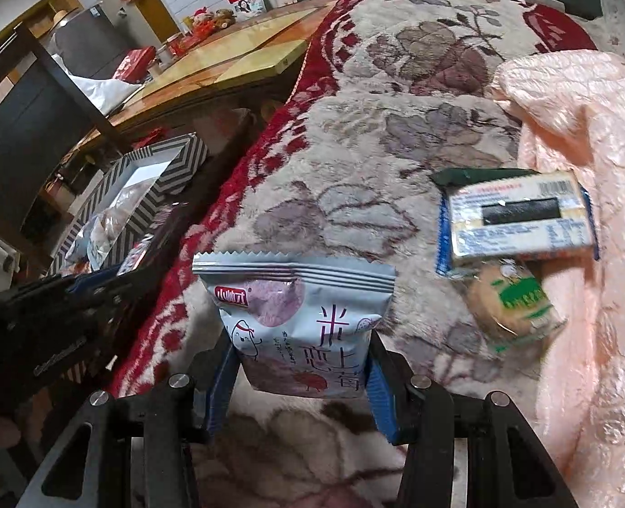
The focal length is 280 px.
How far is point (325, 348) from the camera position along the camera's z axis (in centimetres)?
9.1

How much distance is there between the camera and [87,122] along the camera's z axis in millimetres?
414

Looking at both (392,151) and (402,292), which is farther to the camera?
(392,151)

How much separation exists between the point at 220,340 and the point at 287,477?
11.0 centimetres

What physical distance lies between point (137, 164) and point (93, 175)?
2.363 meters

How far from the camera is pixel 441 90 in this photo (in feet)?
1.004

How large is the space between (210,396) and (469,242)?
16.4 cm

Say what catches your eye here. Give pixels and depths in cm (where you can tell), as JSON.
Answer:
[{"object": "dark chair", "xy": [15, 116]}, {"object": "pale blue snack pouch", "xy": [296, 320], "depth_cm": 8.7}, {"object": "green-labelled round cracker pack", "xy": [513, 306], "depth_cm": 12.4}, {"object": "pink quilt", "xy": [596, 170]}]

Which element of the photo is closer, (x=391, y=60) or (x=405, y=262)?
(x=405, y=262)

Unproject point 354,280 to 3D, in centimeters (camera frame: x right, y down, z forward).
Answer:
(1.2, 0.8, 8.1)

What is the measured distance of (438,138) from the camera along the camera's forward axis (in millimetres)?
246

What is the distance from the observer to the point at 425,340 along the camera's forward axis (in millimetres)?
153

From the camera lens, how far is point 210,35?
161.3cm

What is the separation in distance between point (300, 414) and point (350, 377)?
75mm

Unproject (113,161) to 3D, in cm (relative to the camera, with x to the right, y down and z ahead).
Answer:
(-99.6, -48.1, 110.1)

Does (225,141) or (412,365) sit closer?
(412,365)

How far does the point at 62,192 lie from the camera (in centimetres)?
169.2

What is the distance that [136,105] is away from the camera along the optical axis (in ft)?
2.551
